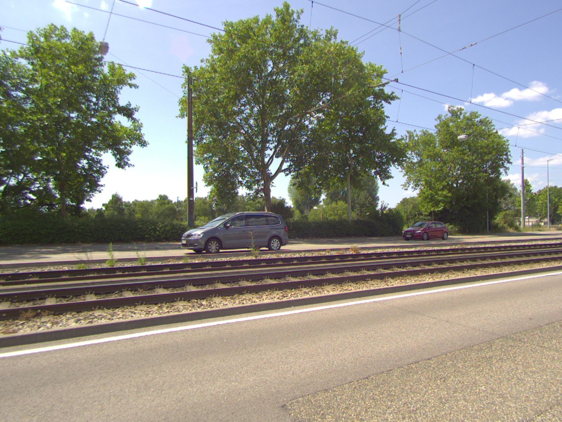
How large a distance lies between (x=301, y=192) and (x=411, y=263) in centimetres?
2182

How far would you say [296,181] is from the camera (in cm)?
3319

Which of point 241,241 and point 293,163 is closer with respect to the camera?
point 241,241

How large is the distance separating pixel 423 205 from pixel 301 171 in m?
17.6

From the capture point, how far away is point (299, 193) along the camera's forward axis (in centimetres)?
3377

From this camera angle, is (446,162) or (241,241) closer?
(241,241)

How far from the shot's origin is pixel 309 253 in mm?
13700

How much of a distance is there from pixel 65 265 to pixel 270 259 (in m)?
6.39

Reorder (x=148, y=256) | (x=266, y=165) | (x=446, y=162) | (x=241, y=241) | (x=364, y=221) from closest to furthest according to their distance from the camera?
(x=148, y=256) → (x=241, y=241) → (x=266, y=165) → (x=364, y=221) → (x=446, y=162)

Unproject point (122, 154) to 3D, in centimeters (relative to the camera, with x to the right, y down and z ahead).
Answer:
(-1102, -376, 2458)

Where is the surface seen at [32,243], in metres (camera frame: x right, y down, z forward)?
(-13.33, 1.68, 18.80)

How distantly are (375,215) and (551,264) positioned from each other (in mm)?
26393

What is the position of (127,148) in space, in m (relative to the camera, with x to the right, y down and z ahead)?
(-11.41, -4.43, 26.39)

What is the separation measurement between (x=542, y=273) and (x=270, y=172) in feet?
85.2

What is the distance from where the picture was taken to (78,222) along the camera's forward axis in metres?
21.2

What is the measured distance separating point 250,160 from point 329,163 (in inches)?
282

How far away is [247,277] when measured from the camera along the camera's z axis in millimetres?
8858

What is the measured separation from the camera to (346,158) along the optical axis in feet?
121

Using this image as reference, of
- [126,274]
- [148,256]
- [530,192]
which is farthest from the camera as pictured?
[530,192]

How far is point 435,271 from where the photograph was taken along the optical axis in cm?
987

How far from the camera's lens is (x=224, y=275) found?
8630 mm

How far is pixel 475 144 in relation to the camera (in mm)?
42721

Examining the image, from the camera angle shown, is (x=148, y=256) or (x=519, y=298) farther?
(x=148, y=256)
